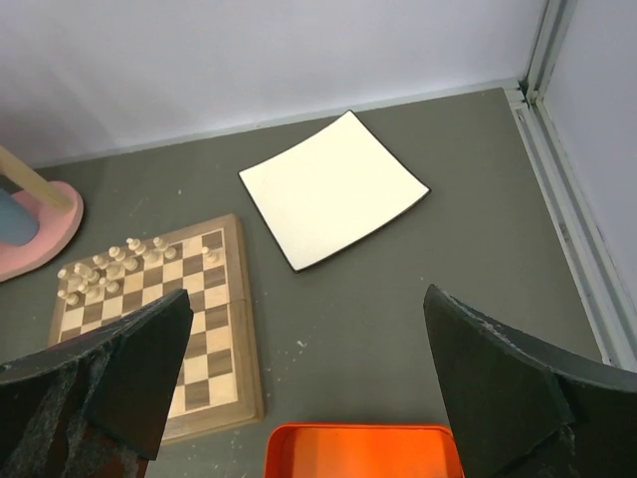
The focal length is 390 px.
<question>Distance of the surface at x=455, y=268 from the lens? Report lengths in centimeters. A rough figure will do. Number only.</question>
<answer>49</answer>
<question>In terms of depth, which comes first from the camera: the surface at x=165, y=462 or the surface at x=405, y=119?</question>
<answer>surface at x=165, y=462</answer>
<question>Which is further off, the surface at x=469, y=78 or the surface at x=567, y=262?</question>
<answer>surface at x=469, y=78</answer>
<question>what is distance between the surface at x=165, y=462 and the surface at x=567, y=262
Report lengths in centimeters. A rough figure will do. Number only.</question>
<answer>53</answer>
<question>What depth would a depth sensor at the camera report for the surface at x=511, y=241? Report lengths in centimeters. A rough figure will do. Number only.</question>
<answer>49</answer>
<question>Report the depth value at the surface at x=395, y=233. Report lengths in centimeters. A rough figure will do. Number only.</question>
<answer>53</answer>
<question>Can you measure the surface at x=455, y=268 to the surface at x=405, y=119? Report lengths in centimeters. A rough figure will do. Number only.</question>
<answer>28</answer>
